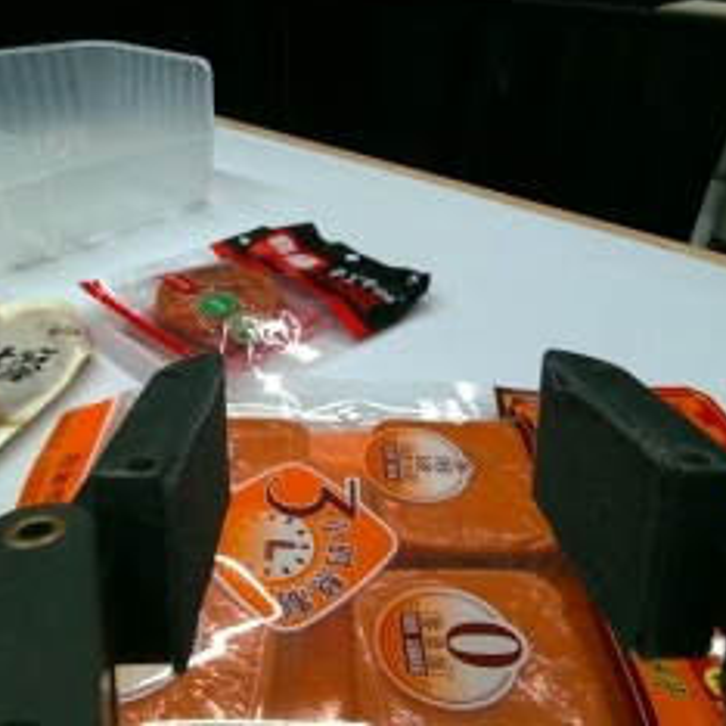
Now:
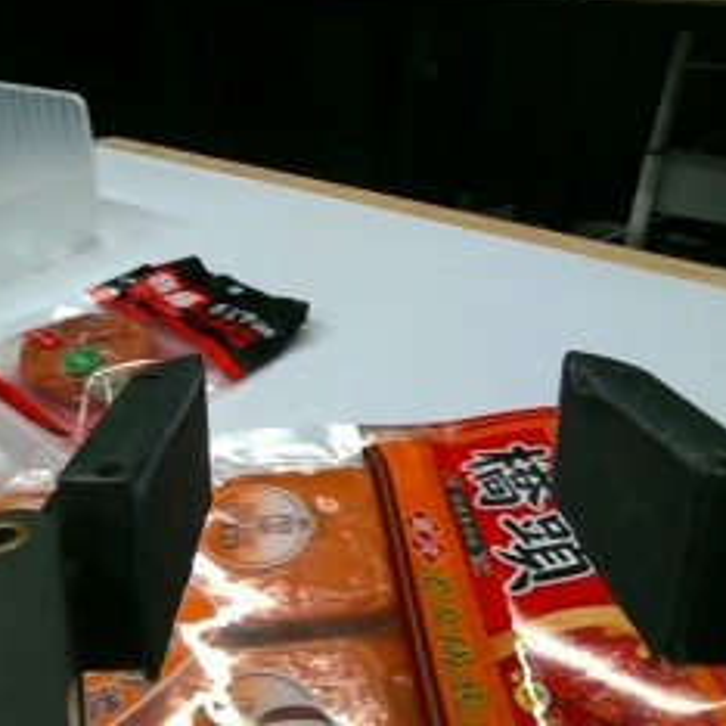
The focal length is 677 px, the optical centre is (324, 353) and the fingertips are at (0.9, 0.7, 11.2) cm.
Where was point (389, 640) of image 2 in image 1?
[561, 576]
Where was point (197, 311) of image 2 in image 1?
[317, 273]
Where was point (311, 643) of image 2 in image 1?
[486, 572]
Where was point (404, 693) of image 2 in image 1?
[583, 624]
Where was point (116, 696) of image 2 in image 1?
[306, 599]
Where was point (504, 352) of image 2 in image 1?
[626, 338]
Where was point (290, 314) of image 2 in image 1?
[410, 284]
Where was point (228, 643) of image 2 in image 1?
[404, 564]
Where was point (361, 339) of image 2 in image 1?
[480, 313]
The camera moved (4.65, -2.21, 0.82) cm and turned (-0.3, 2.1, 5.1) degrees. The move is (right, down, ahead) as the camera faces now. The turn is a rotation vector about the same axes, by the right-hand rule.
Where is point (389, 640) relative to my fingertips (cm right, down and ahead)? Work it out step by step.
In image 1: (561, 576)
Lens distortion: small
Without the rotation = (561, 576) rotated by (0.3, -2.1, -5.1) degrees = (552, 549)
Parallax in x = 552 - 389 = 163 px
Pixels from centre = 552 - 324 = 228 px
Depth = (focal length * move right - pixels from centre * move ahead) / parallax = (677 * 4.65 - 228 * 0.82) / 163 = (3148.05 - 186.96) / 163 = 2961.09 / 163 = 18.2 cm
Right of the camera = (x - centre x) * depth / focal length = (389 - 324) * 18.2 / 677 = 1.7 cm
Down from the camera = (y - centre y) * depth / focal length = (640 - 353) * 18.2 / 677 = 7.7 cm
From the fingertips = (right, down, depth) - fingertips = (1.7, 7.7, 18.2) - (0.9, 0.7, 11.2) = (0.8, 7.0, 7.0) cm
Would the fingertips close on that exact spot? no
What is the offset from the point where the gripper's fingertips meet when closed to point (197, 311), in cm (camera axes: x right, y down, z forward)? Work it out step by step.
In image 1: (317, 273)
Lens distortion: small
Without the rotation = (317, 273) rotated by (0.3, -2.1, -5.1) degrees = (285, 271)
Parallax in x = 285 - 197 = 88 px
Pixels from centre = 285 - 324 = -39 px
Depth = (focal length * move right - pixels from centre * move ahead) / parallax = (677 * 4.65 - (-39) * 0.82) / 88 = (3148.05 - (-31.98)) / 88 = 3180.03 / 88 = 36.1 cm
Right of the camera = (x - centre x) * depth / focal length = (197 - 324) * 36.1 / 677 = -6.8 cm
Down from the camera = (y - centre y) * depth / focal length = (311 - 353) * 36.1 / 677 = -2.2 cm
From the fingertips = (right, down, depth) - fingertips = (-6.8, -2.2, 36.1) - (0.9, 0.7, 11.2) = (-7.7, -2.9, 24.9) cm
Would the fingertips close on that exact spot? no
